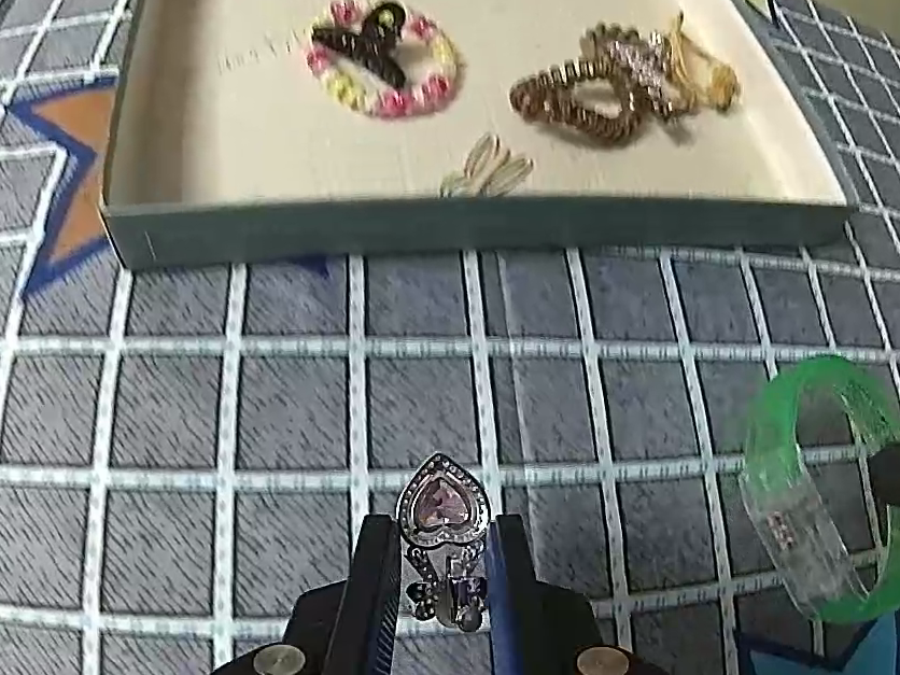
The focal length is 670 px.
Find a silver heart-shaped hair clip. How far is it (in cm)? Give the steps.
Pixel: (447, 512)
Opposite edges: (438, 622), (444, 456)
Size in the image = sqrt((444 - 438)**2 + (622 - 456)**2) = 166 px
Physical size ~ 3.4 cm
Depth = focal length * physical size / size in the image = 670 * 3.4 / 166 = 13.7 cm
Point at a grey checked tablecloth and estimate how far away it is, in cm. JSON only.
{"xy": [221, 437], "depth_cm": 18.9}
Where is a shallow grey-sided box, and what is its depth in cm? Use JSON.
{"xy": [472, 236], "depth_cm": 22.1}
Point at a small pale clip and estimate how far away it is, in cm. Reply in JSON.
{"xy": [487, 166], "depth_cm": 24.4}
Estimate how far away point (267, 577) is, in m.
0.17
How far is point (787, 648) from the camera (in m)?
0.19
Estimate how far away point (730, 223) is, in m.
0.24
